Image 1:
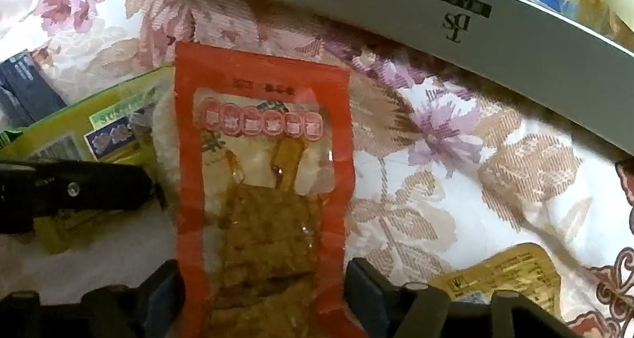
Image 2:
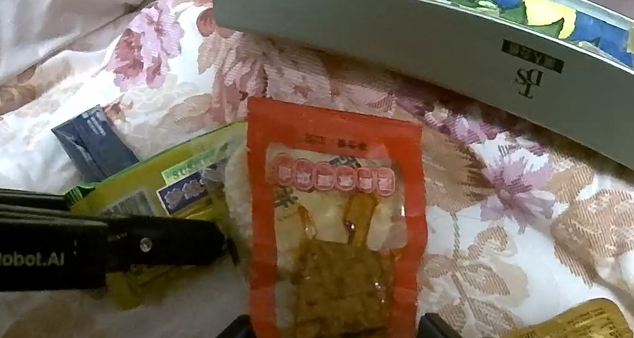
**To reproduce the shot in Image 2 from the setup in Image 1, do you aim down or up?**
Up.

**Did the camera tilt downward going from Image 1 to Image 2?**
No.

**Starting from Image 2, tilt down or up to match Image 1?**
Down.

